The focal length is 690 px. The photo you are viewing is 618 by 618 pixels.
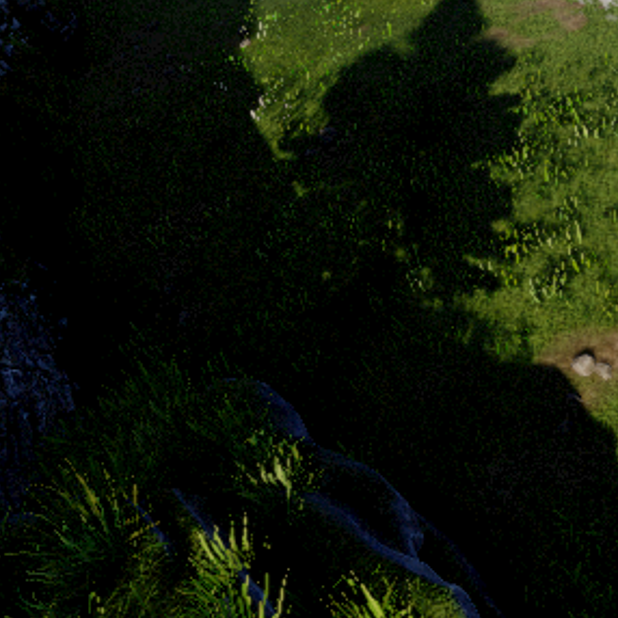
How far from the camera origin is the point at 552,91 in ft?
42.4

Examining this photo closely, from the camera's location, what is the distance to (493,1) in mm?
15789

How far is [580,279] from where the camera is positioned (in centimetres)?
1008

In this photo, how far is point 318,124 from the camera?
45.7ft

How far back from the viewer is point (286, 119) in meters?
14.2

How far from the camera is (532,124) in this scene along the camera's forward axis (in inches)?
495

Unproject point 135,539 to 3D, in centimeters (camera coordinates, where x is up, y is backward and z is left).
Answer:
(-178, -628, 130)

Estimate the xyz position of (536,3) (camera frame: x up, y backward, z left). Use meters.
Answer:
(7.33, -15.03, -5.46)

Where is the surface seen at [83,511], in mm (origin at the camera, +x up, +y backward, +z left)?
(-1499, -6102, 1660)

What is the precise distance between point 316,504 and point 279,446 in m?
0.80

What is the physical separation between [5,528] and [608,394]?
6852 millimetres

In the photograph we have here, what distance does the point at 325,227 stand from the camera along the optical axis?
12.1 m

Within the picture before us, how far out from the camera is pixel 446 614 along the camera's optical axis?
17.9 feet

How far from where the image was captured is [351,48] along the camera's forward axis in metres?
15.6

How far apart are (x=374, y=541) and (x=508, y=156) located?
828cm
